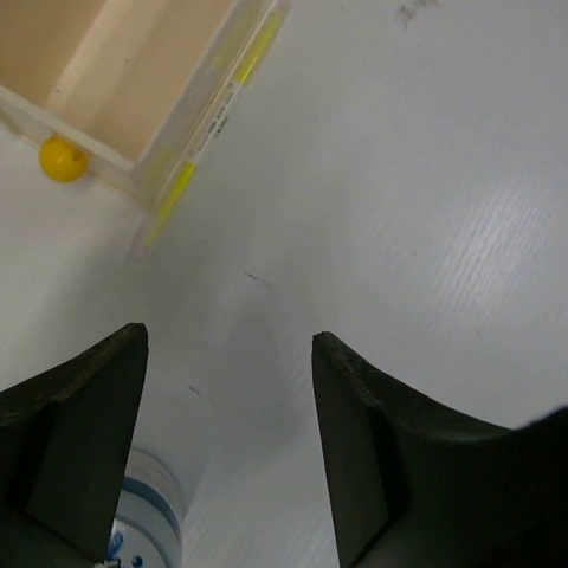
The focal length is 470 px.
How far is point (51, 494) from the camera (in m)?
0.080
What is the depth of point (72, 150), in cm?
18.5
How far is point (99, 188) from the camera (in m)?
0.229
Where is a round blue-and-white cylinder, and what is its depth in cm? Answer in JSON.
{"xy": [148, 515], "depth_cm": 16.8}
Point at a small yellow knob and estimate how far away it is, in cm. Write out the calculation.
Position in the image: (63, 157)
Edge pixels: (44, 141), (80, 178)
Apparent span = √((80 - 44)² + (178 - 141)²) = 52 px
Actual span ≈ 2.0 cm
Distance = focal length × actual span / apparent span = 470 × 2.0 / 52 = 18.1 cm
